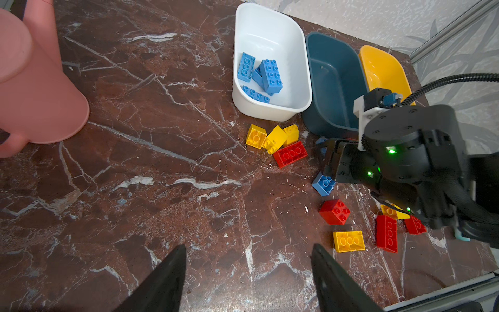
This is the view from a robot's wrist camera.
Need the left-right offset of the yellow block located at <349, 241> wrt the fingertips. Right: 7.7 inches.
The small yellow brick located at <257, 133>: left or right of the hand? Right.
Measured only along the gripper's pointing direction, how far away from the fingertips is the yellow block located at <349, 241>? 6.6 inches.
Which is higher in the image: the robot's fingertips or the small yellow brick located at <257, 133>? The small yellow brick located at <257, 133>.
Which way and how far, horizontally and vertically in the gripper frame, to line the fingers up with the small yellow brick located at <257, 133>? Right: 0.7 inches, down: 1.2 inches.
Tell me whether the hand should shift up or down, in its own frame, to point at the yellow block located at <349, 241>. Down.
